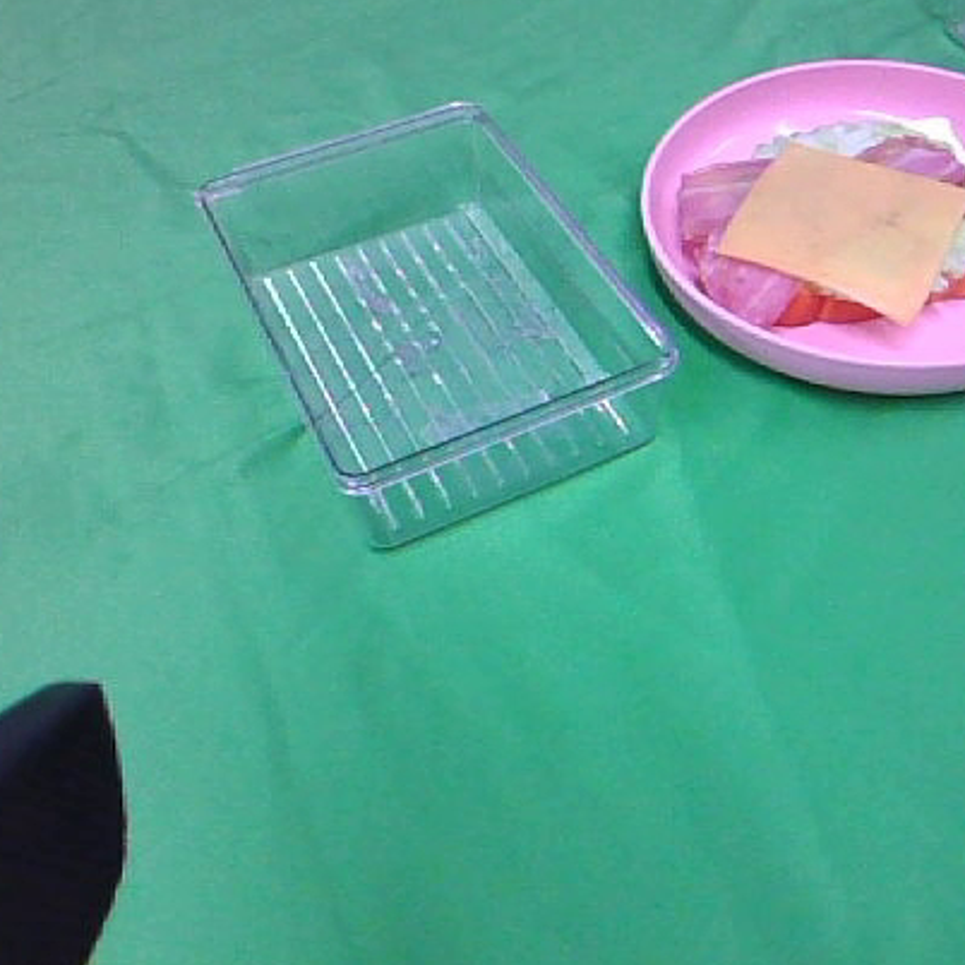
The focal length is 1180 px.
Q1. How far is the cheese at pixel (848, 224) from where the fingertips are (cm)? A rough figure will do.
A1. 42 centimetres

